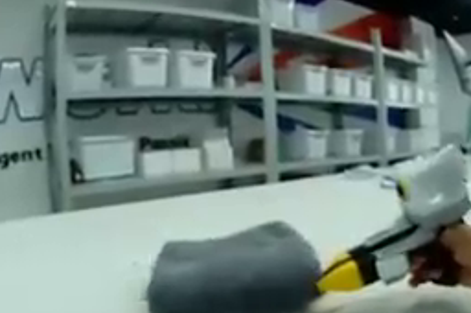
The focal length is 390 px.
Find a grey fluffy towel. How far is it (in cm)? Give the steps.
Pixel: (254, 273)
Endpoints: (147, 289), (318, 262)
Apparent span = sqrt((318 - 147)^2 + (289 - 262)^2) = 173 px
Actual span ≈ 18.6 cm
Distance from the camera = focal length * actual span / apparent span = 390 * 18.6 / 173 = 41.9 cm
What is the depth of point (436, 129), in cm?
454.3
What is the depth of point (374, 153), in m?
3.775
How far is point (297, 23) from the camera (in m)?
3.028
